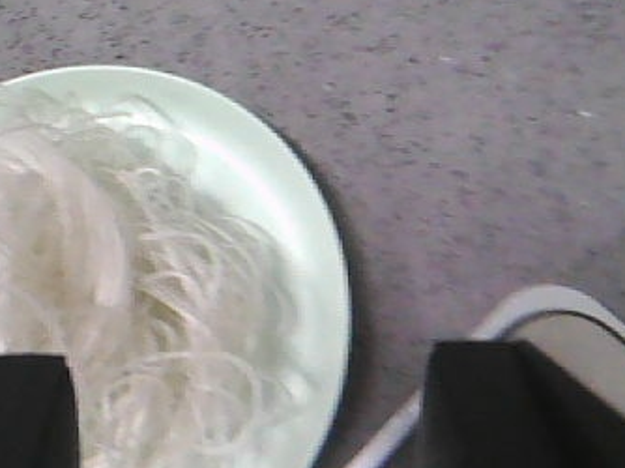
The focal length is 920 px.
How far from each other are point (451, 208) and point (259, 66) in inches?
3.47

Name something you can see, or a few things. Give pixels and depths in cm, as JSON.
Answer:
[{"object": "vermicelli", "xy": [45, 281], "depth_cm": 26.9}]

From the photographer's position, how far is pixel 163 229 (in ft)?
1.010

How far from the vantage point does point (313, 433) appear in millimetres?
286

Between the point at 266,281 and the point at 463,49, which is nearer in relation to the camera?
the point at 266,281

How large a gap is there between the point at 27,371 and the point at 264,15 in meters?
0.267

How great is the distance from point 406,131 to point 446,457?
0.794 feet

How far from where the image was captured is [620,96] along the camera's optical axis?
0.337 m

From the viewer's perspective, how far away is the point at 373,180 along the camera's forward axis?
329mm

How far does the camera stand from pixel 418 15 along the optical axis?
0.347 m

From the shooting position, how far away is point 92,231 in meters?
0.278

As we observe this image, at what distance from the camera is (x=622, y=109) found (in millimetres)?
336

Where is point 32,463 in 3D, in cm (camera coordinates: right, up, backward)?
(-2.6, -2.1, -8.6)

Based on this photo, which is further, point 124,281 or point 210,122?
point 210,122

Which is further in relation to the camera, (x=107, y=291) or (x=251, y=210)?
(x=251, y=210)

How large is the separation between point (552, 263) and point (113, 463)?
0.158 m

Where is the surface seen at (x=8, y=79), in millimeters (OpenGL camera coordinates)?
(-117, 59, -345)

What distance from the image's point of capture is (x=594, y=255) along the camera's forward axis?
1.055 feet
